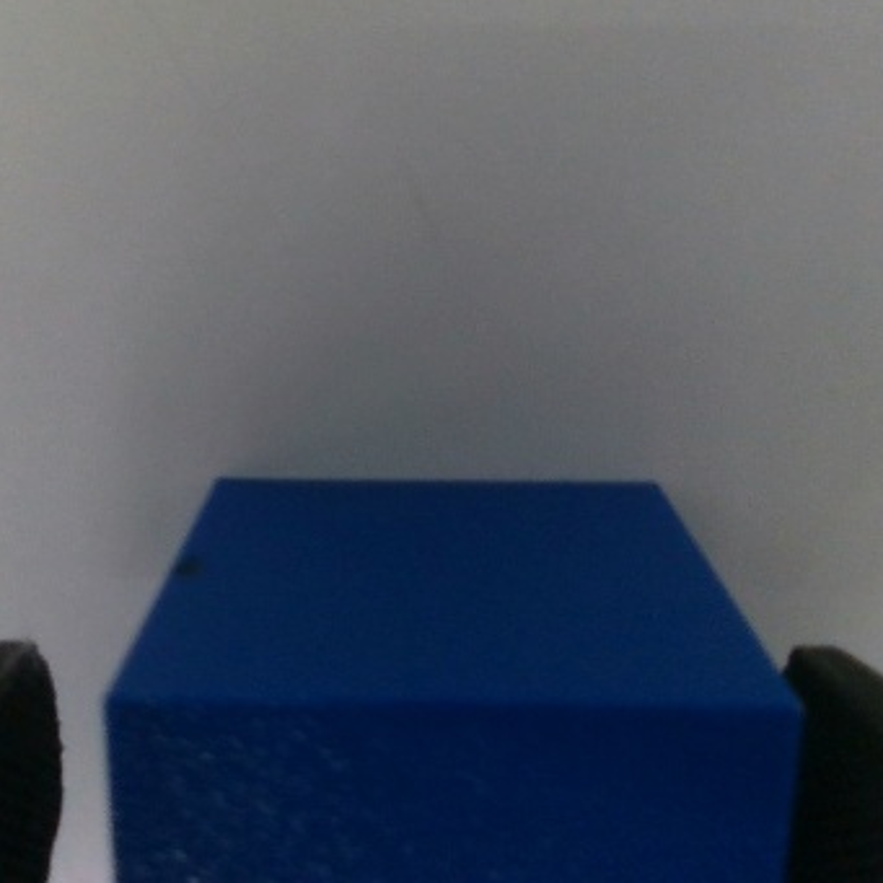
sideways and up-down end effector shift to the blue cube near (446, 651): 0.2 centimeters to the right; 2.3 centimeters up
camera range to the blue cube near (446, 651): 9.1 centimeters
